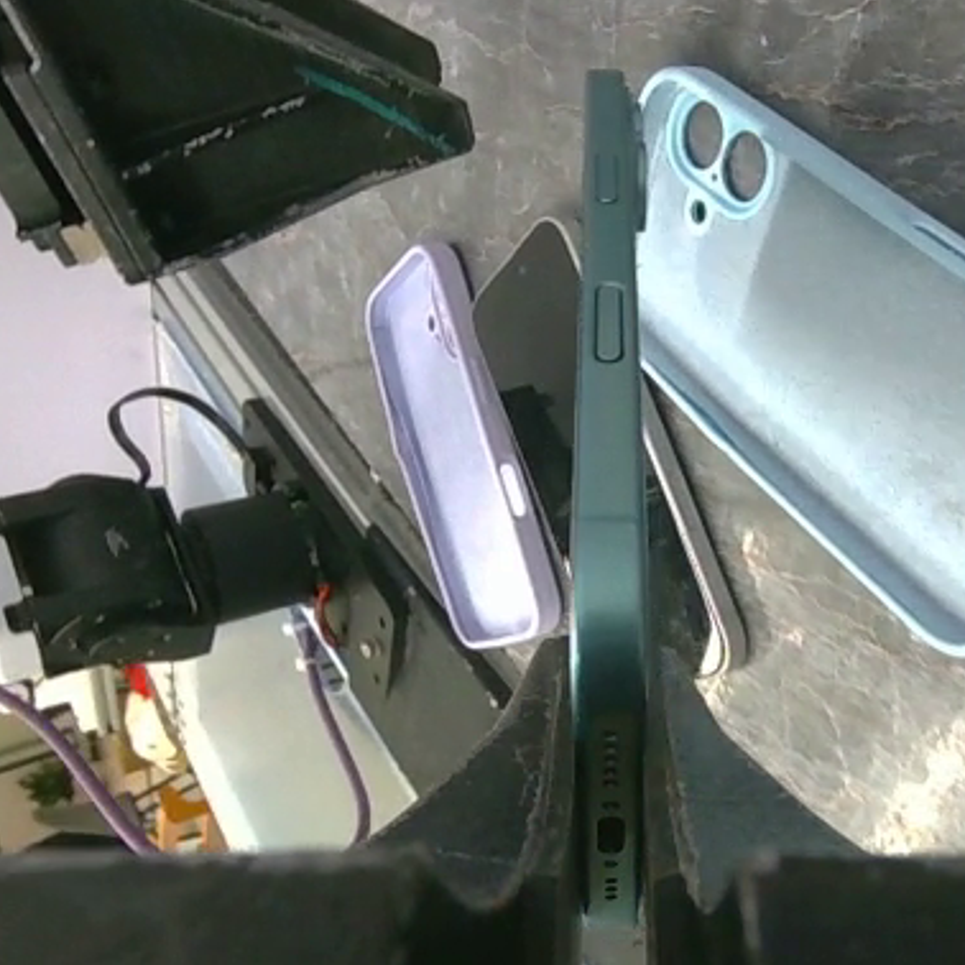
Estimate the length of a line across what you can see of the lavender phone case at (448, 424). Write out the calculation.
Physical size ≈ 15.4 cm
Opposite edges: (398, 265), (518, 641)
Size in pixels = √((518 - 398)² + (641 - 265)²) = 395 px
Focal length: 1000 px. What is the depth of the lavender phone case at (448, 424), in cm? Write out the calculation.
Depth = focal length · physical size / size in pixels = 1000 · 15.4 / 395 = 39.0 cm
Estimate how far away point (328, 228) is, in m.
0.46
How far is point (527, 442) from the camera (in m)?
0.34
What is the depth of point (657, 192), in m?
0.27
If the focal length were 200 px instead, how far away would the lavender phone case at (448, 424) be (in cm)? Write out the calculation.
Depth = focal length · physical size / size in pixels = 200 · 15.4 / 395 = 7.8 cm
